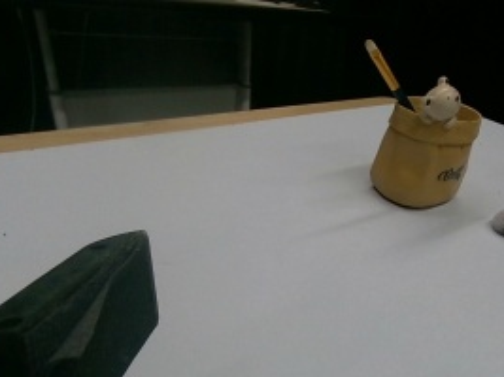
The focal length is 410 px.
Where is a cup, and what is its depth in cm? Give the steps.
Pixel: (420, 168)
Edge pixels: (384, 137), (467, 168)
Span in the image = √((467 - 384)² + (168 - 137)²) = 89 px
Actual span ≈ 7.6 cm
Depth = focal length · actual span / span in the image = 410 · 7.6 / 89 = 35.0 cm
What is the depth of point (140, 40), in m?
1.526
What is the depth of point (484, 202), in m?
0.380
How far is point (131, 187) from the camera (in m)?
0.325
